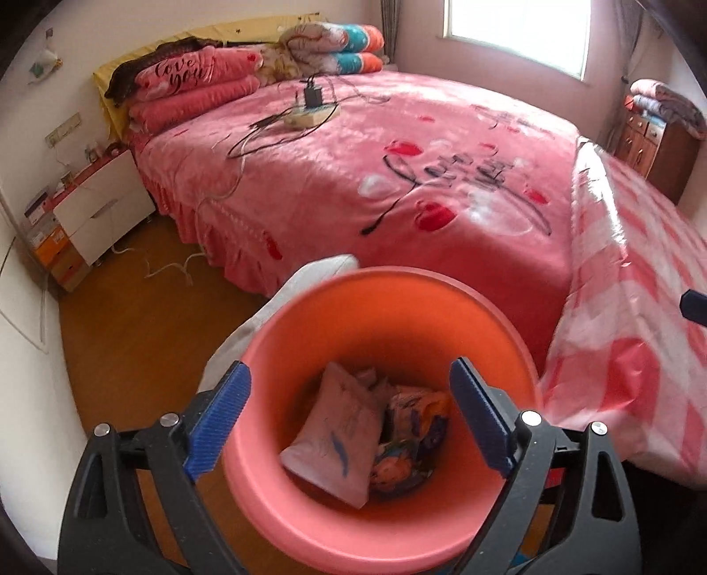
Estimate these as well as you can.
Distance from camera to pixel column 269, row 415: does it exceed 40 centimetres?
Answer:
No
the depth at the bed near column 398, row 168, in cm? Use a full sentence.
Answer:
Seen from the camera, the bed near column 398, row 168 lies at a depth of 40.3 centimetres.
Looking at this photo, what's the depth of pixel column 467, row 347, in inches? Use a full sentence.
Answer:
The distance between the lens and pixel column 467, row 347 is 8.8 inches.
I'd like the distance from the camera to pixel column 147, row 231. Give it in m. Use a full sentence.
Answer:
Pixel column 147, row 231 appears at a camera distance of 1.103 metres.
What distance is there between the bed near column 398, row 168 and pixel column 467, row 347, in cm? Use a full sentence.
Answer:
The real-world distance between the bed near column 398, row 168 and pixel column 467, row 347 is approximately 30.7 centimetres.
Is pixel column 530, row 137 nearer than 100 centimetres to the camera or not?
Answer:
Yes
